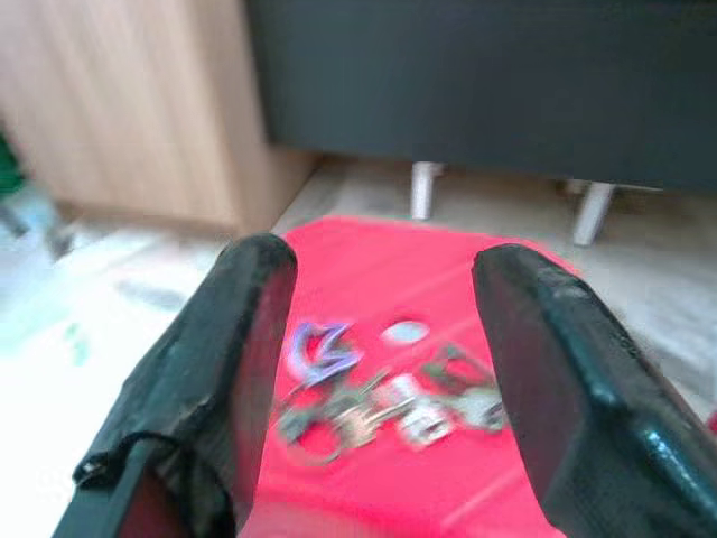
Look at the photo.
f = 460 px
> Find the distance between the spot at pixel column 412, row 260 and the camera.
~0.394 meters
> Depth to the spot at pixel column 318, row 102, please.
~0.974 meters
> How far off is the spot at pixel column 114, row 256 from the spot at pixel column 430, row 283?
~1.007 meters
> Find the depth of the spot at pixel column 114, row 256.
~1.132 meters
> From the camera's point of view, which is nearer: the spot at pixel column 597, row 316 or the spot at pixel column 205, row 123?
the spot at pixel column 597, row 316
> Guess how far the spot at pixel column 430, row 283 is from the lens.
~0.372 meters
> How far away does the spot at pixel column 402, row 300 sit from the point where this was shot?
~0.356 meters
